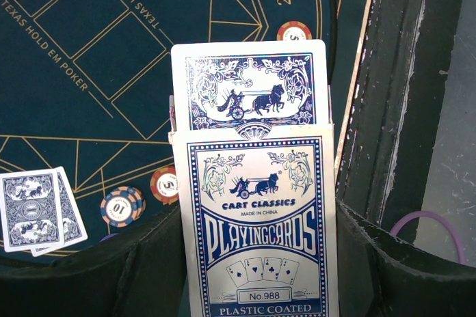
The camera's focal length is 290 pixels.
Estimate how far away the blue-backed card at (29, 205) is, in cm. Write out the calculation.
Physical size ≈ 8.6 cm
Edges: (26, 171), (34, 247)
Size in the image = sqrt((34 - 26)^2 + (247 - 171)^2) = 76 px
Distance from the camera = focal length * physical size / size in the image = 290 * 8.6 / 76 = 32.8 cm
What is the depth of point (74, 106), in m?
0.332
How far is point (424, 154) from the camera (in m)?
0.364
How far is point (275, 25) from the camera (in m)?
0.351
